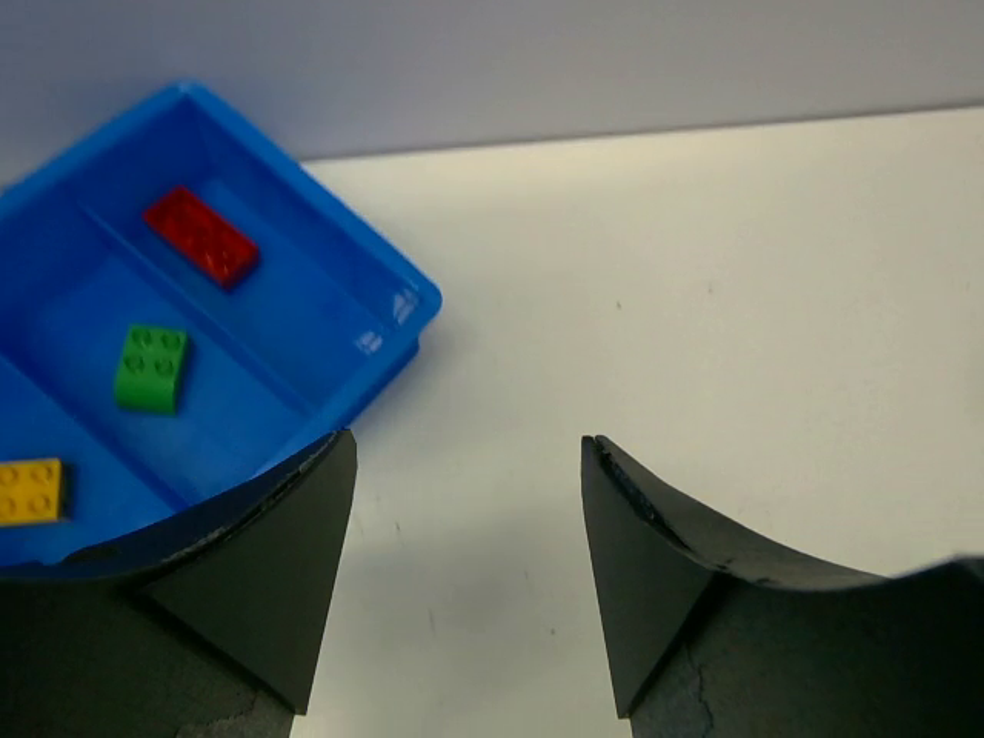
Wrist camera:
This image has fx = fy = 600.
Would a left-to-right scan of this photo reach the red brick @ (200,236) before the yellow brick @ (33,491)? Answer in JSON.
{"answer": "no"}
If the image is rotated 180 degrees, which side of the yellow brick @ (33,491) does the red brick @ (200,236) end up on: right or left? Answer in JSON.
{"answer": "left"}
